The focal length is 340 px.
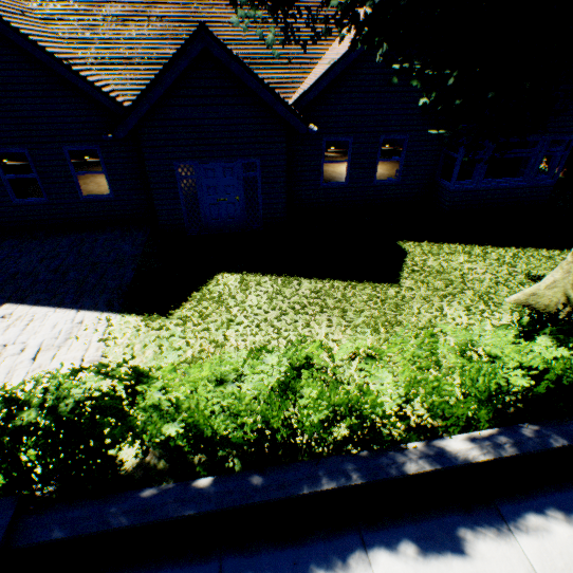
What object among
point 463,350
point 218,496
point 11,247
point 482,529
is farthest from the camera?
point 11,247

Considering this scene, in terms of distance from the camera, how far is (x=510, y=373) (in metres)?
4.01

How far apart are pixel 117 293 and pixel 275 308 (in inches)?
154

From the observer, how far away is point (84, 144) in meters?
10.3

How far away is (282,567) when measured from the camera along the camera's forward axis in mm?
3650

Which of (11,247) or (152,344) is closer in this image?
(152,344)

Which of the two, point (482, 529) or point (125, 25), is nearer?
point (482, 529)

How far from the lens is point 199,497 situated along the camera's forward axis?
358 cm

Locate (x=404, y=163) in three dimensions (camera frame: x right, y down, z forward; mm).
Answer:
(4247, -4415, 12387)

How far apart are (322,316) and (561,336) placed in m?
4.25

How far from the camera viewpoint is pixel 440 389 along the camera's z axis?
382 cm

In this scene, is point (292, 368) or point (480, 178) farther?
point (480, 178)

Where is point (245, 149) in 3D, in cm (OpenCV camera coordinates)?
(-120, -401, 1011)

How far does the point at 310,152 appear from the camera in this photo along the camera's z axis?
1160 centimetres

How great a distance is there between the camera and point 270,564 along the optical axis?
3.67 meters

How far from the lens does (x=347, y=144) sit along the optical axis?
70.6 ft

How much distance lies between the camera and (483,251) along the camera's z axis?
1021 centimetres

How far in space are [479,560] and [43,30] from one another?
15021mm

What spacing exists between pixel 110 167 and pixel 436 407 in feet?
37.0

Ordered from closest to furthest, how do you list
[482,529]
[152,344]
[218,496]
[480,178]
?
[218,496] → [482,529] → [152,344] → [480,178]

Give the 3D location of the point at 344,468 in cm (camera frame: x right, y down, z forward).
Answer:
(66, 211, 383)

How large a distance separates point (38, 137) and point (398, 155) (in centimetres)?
1758

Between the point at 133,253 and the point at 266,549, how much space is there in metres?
8.60
